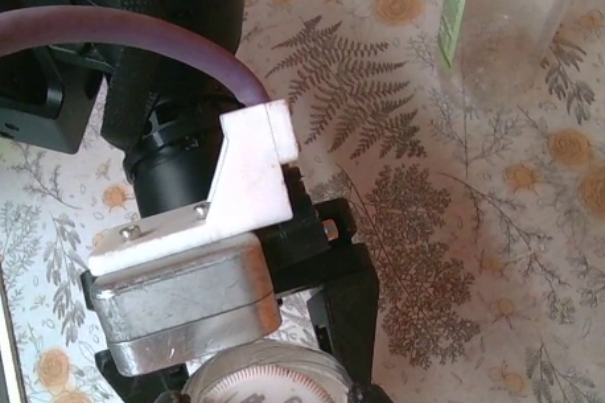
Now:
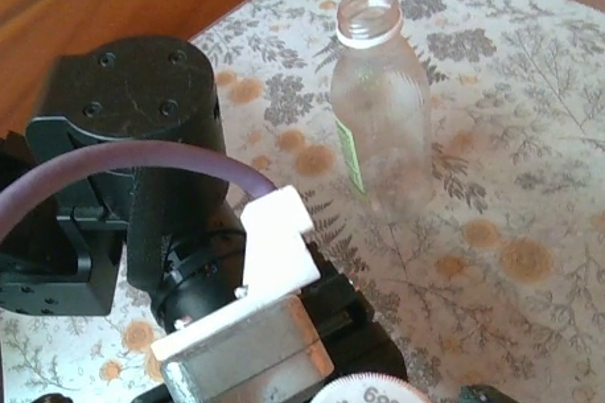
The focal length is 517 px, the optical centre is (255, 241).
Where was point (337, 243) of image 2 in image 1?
[397, 116]
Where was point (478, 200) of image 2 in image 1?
[582, 106]
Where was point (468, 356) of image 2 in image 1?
[506, 282]
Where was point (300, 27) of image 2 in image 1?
out of view
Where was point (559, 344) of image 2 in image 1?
out of view
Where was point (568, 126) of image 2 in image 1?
out of view
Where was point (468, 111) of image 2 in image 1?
out of view
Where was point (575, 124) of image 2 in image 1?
out of view
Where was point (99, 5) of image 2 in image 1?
out of view
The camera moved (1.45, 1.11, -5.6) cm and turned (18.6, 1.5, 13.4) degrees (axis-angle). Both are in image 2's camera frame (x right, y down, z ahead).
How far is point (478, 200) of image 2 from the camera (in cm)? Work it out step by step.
Match in image 1: (582, 106)
Lens distortion: small
Corrected for the turn = (582, 106) rotated by (-18.6, -1.5, -13.4) degrees = (529, 211)
Parallax in x = 529 - 478 = 51 px
Pixels from centre = 529 - 255 = 274 px
Depth = (focal length × move right - pixels from centre × move ahead) / parallax = (517 × 1.45 - 274 × (-5.6)) / 51 = (749.65 - (-1534.4)) / 51 = 2284.05 / 51 = 44.8 cm
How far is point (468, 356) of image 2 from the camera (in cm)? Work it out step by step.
Match in image 1: (506, 282)
Lens distortion: small
Corrected for the turn = (506, 282) rotated by (-18.6, -1.5, -13.4) degrees = (528, 395)
Parallax in x = 528 - 468 = 60 px
Pixels from centre = 528 - 255 = 273 px
Depth = (focal length × move right - pixels from centre × move ahead) / parallax = (517 × 1.45 - 273 × (-5.6)) / 60 = (749.65 - (-1528.8)) / 60 = 2278.45 / 60 = 38.0 cm
